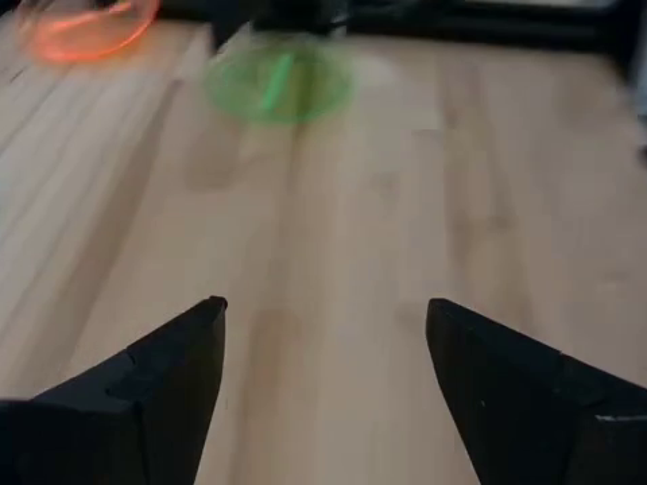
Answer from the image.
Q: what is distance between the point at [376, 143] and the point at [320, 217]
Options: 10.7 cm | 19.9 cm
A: 10.7 cm
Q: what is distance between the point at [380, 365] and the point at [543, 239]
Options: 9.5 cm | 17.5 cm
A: 17.5 cm
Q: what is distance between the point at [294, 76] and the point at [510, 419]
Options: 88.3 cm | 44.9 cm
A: 44.9 cm
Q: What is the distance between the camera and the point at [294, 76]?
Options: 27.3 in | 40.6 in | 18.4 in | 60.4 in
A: 18.4 in
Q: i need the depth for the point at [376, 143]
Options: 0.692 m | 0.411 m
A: 0.411 m
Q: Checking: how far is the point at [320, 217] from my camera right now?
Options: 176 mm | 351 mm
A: 351 mm
